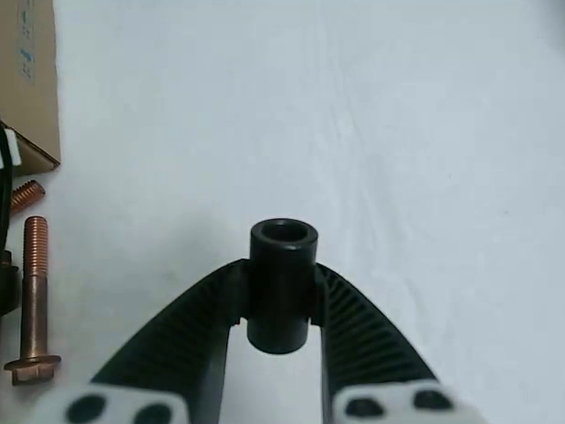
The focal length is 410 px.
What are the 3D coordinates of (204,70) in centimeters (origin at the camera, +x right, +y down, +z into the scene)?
(-4.3, -7.7, 22.6)

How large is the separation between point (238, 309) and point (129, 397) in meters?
0.048

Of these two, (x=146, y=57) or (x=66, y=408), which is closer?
(x=66, y=408)

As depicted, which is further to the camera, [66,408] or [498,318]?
[498,318]

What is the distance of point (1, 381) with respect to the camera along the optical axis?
0.592 feet

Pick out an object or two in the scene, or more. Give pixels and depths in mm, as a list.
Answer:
- upright black sleeve [282,244]: 119 mm
- bolt [33,297]: 186 mm

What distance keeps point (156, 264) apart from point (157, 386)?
0.117 metres

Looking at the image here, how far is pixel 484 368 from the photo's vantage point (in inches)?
6.55

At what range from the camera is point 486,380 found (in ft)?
0.541

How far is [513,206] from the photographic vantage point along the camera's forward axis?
0.186 metres

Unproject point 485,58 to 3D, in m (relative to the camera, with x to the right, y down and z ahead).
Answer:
(0.105, -0.079, 0.211)

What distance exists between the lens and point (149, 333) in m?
0.098

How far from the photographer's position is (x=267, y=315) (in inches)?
4.99

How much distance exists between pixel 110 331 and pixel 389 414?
14.8cm

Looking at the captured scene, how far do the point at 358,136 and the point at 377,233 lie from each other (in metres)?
0.051

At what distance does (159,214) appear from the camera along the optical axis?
20.1 centimetres

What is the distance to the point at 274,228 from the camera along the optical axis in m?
0.133

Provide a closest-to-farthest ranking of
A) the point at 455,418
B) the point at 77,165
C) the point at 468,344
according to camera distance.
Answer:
the point at 455,418 < the point at 468,344 < the point at 77,165
